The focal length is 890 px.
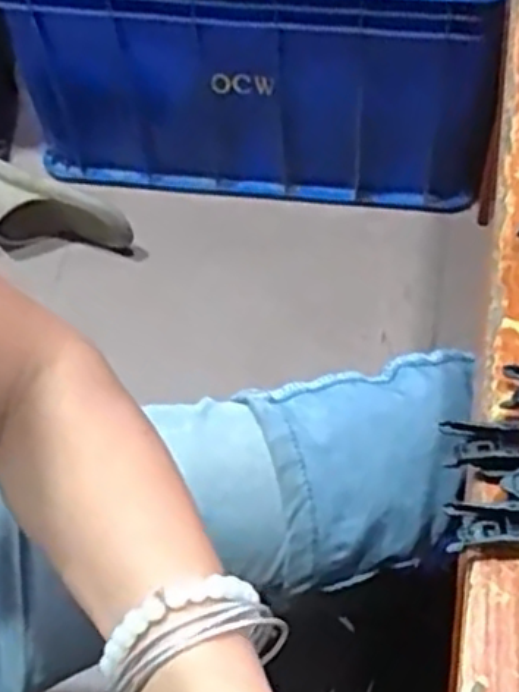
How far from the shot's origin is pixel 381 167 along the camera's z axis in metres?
1.182

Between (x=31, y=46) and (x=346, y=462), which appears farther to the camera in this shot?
(x=31, y=46)

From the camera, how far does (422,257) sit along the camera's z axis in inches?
46.40

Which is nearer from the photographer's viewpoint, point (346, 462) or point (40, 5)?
point (346, 462)

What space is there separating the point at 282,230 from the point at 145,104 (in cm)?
22.3

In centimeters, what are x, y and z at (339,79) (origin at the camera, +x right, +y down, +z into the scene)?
(9.5, -30.0, 109.1)

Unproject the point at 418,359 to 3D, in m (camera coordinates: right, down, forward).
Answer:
(0.108, 0.011, 0.601)

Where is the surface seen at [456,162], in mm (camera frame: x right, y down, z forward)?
(249, -225, 1156)

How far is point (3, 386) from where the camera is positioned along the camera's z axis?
12.76 inches

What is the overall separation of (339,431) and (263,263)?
632 mm

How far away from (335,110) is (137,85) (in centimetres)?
24.0

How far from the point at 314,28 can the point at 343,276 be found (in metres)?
0.276

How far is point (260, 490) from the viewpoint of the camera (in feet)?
1.745

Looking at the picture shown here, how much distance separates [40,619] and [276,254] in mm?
759

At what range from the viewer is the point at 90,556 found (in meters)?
0.306

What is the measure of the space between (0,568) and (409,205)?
2.924 feet

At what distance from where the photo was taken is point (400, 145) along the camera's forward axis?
115.3cm

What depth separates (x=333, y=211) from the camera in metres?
1.196

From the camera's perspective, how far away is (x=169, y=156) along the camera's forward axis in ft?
3.975

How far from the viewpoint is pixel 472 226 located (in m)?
1.211
